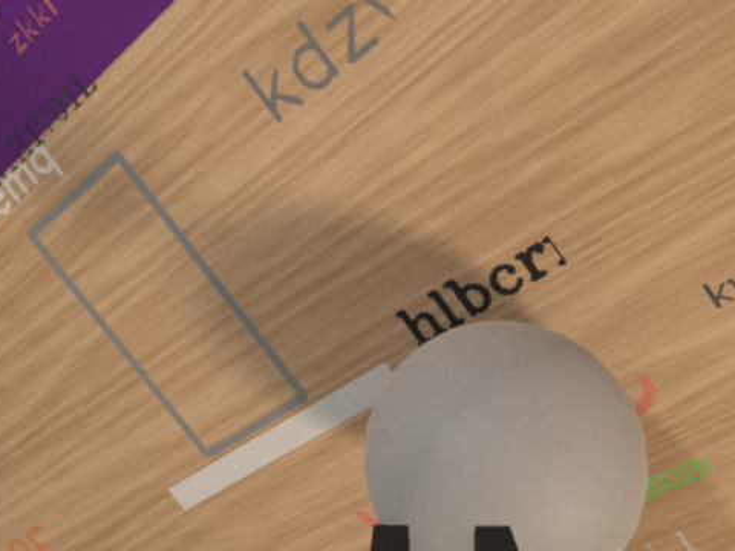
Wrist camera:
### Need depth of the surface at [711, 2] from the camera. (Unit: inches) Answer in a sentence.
Seen from the camera, the surface at [711, 2] lies at a depth of 6.6 in.

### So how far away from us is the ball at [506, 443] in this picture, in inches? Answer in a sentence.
The ball at [506, 443] lies at roughly 6.0 in from the camera.

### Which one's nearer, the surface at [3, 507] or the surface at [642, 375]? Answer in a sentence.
In the comparison between the surface at [3, 507] and the surface at [642, 375], the closer to the camera is the surface at [642, 375].

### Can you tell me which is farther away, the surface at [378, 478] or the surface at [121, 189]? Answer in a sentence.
Between the surface at [378, 478] and the surface at [121, 189], the object deeper in the scene is the surface at [121, 189].

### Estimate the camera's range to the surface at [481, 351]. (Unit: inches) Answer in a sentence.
Looking through the camera, the surface at [481, 351] is about 6.6 in away.

